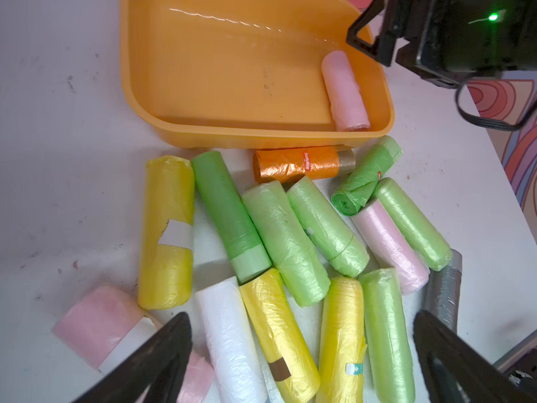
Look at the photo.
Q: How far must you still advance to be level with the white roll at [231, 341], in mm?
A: 78mm
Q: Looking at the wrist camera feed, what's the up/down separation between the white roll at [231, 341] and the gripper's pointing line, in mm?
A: 133mm down
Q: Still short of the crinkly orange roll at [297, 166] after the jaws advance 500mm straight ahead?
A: Nope
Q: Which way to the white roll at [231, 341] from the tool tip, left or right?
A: Left
